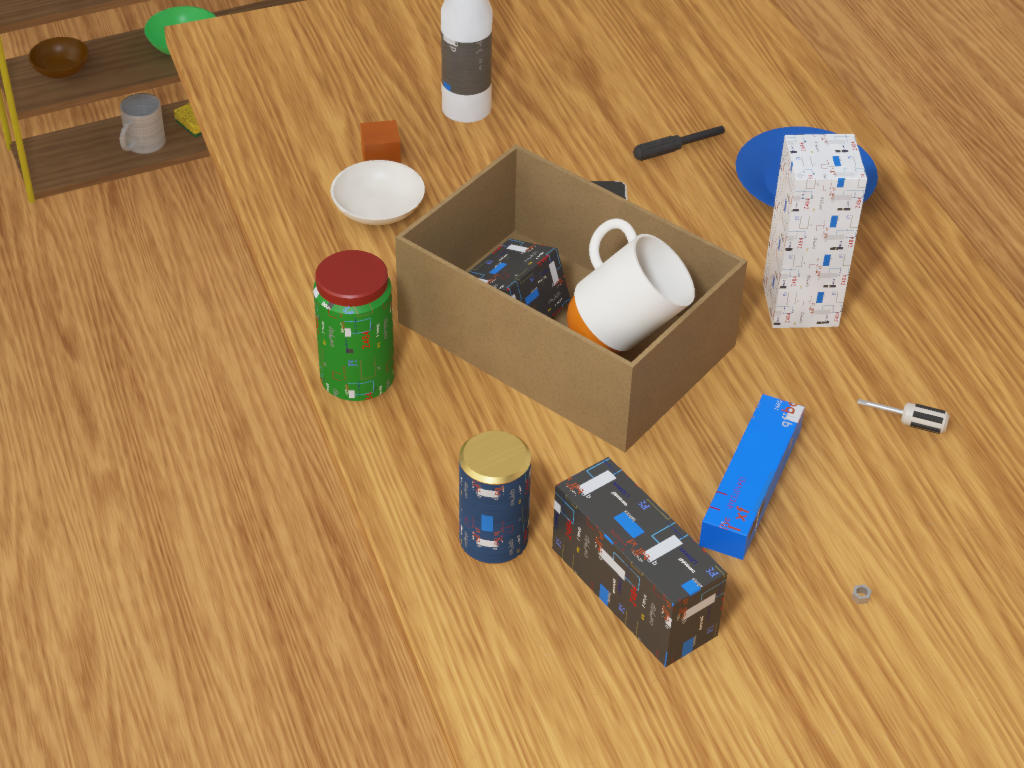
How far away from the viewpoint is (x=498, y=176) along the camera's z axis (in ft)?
6.67

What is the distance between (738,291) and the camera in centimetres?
193.2

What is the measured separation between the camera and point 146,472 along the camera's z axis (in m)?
2.98

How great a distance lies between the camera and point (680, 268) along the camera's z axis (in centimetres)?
188.4

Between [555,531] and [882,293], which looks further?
[882,293]

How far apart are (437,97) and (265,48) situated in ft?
0.79

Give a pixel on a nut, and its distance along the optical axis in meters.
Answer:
(861, 590), 1.762 meters

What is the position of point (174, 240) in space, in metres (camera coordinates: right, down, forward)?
(-0.606, -0.258, 3.378)

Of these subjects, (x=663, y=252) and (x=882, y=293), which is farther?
(x=882, y=293)

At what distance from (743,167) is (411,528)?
0.65m

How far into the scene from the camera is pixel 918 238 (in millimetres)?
2126

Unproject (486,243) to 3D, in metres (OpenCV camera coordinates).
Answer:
(-0.028, -0.155, 2.080)

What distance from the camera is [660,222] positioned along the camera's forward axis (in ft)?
6.42

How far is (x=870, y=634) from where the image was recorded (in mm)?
1730

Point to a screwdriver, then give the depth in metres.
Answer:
(916, 415), 1.899 metres

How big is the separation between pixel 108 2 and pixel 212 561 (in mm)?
1030

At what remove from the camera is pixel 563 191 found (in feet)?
6.65

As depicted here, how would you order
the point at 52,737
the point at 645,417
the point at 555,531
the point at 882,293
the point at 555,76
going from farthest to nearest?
the point at 52,737
the point at 555,76
the point at 882,293
the point at 645,417
the point at 555,531

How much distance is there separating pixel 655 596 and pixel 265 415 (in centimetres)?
152.1
